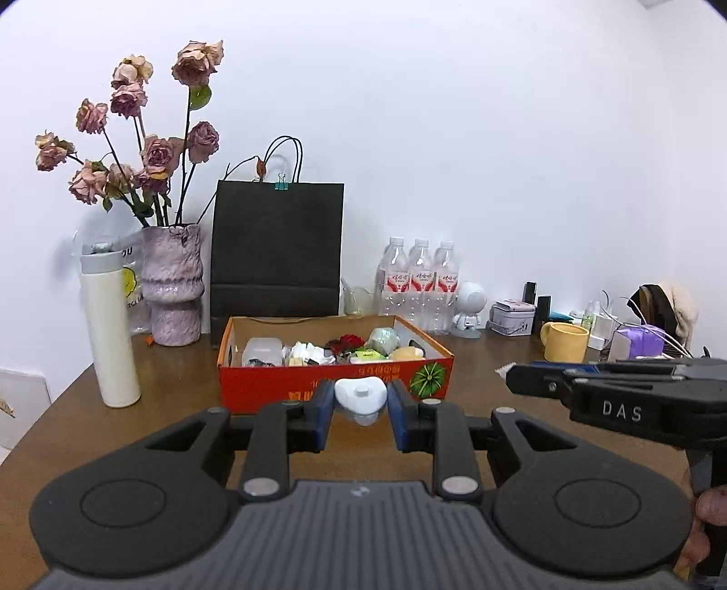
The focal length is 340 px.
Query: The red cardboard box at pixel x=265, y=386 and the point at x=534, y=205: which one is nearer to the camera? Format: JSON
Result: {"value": "red cardboard box at pixel x=265, y=386"}
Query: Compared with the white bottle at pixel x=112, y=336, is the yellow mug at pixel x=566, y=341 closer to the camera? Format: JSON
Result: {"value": false}
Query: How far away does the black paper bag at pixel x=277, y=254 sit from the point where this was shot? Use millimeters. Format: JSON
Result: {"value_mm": 627}
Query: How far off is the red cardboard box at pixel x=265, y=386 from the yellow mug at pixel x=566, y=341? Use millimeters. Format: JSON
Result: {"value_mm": 592}
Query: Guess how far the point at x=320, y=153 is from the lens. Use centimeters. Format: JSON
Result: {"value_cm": 69.6}
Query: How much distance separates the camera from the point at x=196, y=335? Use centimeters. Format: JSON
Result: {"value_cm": 64.7}
